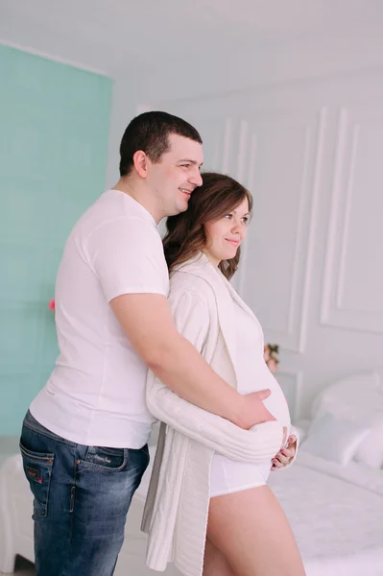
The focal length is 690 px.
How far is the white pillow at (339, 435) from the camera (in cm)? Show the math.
Opposite edges: (309, 428), (358, 446)
Physical span ≈ 24.7 cm
Apparent span = sqrt((358 - 309)^2 + (446 - 428)^2) = 52 px
Depth = focal length * physical span / apparent span = 690 * 24.7 / 52 = 327.8 cm
